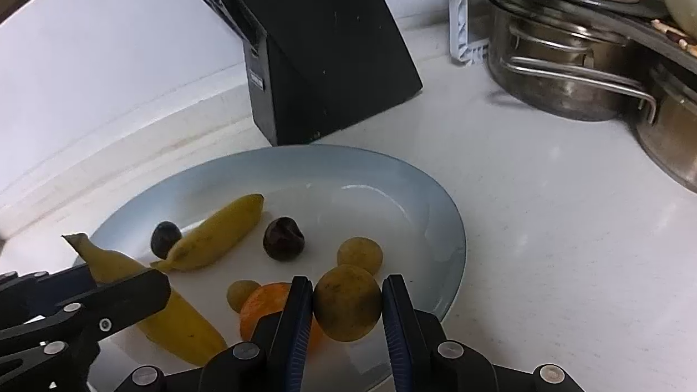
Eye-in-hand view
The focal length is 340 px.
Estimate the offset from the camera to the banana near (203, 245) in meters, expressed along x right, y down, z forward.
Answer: -0.098, 0.035, 0.220
